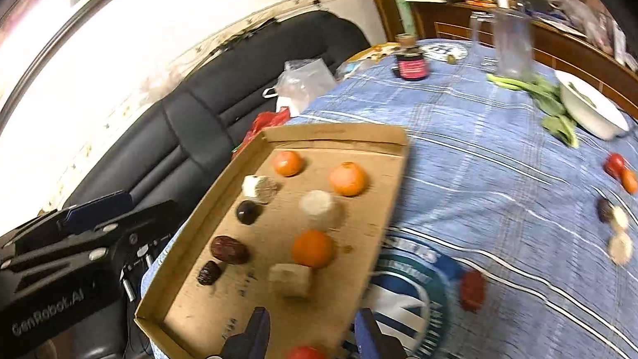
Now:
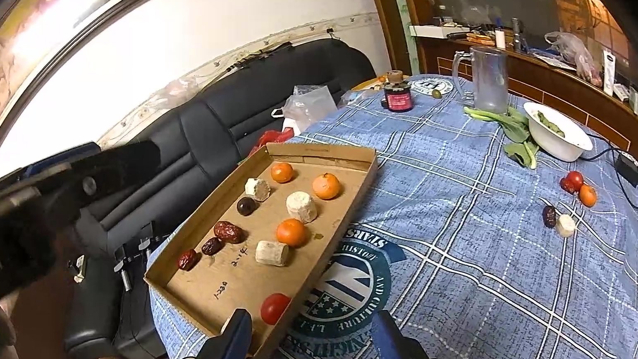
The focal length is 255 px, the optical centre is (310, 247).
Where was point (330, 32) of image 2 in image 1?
[316, 3]
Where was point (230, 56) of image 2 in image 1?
[212, 39]
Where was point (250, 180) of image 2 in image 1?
[249, 179]
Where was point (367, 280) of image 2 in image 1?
[419, 308]
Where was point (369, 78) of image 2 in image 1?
[364, 48]
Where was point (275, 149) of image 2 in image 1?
[275, 134]
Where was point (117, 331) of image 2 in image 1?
[127, 344]
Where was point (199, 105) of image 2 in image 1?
[183, 94]
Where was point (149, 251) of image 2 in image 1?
[148, 257]
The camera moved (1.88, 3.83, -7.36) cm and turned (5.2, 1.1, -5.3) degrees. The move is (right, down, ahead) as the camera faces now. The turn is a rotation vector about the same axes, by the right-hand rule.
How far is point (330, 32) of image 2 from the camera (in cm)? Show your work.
Same point in image 1: (316, 3)
Lens distortion: too large to triangulate
Depth by eye ≈ 98.8 cm
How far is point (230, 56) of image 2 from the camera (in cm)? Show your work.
Same point in image 1: (212, 39)
Lens distortion: too large to triangulate
Depth by eye ≈ 101.6 cm
